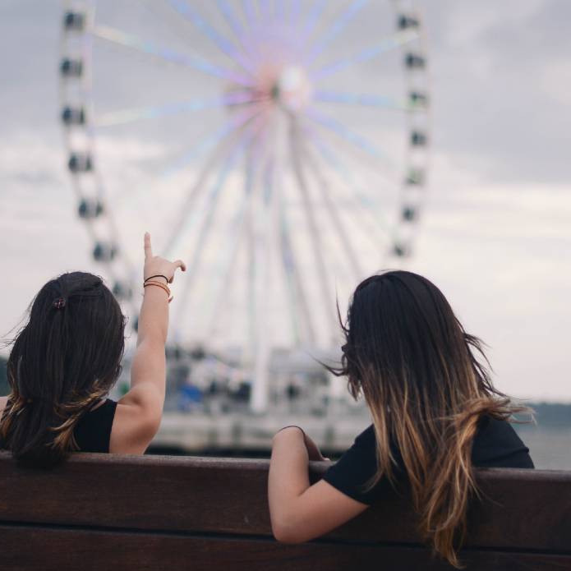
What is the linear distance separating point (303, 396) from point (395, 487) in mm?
34617

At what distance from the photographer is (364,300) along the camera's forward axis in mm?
2202

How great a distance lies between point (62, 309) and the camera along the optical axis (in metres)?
2.42

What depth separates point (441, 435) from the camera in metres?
2.05

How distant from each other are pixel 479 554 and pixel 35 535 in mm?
958

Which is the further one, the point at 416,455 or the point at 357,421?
the point at 357,421

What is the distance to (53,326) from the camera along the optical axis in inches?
95.1

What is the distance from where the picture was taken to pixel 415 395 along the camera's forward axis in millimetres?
2089

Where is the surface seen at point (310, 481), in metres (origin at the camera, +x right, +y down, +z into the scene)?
(0.05, 0.40, 2.14)

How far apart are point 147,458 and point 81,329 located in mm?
375

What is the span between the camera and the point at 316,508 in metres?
2.02

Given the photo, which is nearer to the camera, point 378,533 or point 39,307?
point 378,533

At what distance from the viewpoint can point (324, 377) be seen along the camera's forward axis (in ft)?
118

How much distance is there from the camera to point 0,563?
232 centimetres

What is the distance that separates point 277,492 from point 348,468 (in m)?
0.15

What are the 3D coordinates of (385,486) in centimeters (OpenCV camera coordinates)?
(19, 39, 203)

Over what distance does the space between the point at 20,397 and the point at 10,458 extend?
182mm

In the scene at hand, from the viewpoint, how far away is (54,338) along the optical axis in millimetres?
2415

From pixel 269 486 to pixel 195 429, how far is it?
76.4 feet

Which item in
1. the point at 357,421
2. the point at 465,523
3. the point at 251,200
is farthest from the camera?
the point at 357,421

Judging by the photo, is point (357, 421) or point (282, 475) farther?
point (357, 421)

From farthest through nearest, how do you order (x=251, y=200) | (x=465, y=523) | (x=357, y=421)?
(x=357, y=421) > (x=251, y=200) > (x=465, y=523)

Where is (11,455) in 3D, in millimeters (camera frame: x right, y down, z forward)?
(-611, 379, 2346)
